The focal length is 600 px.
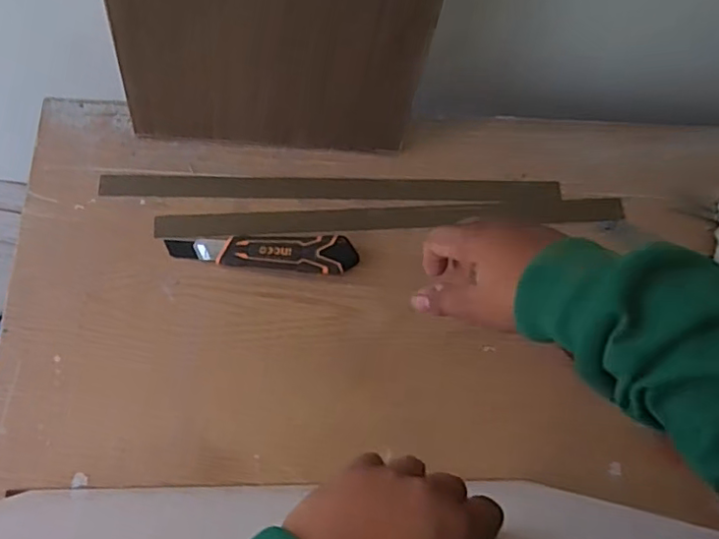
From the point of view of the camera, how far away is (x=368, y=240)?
725 millimetres

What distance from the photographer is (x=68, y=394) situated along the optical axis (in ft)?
2.12

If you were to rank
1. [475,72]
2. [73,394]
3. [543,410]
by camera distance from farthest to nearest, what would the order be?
[475,72], [543,410], [73,394]

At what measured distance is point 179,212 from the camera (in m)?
0.72

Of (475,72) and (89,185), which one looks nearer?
(89,185)

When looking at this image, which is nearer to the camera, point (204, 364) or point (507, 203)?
point (204, 364)

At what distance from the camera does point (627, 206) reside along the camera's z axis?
806 mm

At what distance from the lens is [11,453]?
613mm

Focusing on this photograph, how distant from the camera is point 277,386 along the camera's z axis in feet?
2.24

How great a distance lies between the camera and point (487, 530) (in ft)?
1.13

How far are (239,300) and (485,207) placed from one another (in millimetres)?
324

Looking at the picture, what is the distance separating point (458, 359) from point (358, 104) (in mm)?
319

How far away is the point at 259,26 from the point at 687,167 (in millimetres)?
573

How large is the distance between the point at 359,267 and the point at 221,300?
0.17 m

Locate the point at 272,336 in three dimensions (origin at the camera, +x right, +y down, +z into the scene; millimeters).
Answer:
(-103, 79, 691)

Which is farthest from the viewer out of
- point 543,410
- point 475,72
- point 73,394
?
point 475,72

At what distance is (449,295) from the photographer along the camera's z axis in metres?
0.43

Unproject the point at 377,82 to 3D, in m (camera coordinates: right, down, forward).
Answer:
(0.017, -0.214, 0.686)

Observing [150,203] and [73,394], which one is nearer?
[73,394]

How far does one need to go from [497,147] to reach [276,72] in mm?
306

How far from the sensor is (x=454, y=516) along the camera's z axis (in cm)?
32.1

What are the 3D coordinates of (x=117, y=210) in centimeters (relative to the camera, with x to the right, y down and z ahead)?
(-30.4, -7.3, 70.7)

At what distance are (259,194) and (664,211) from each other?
501mm
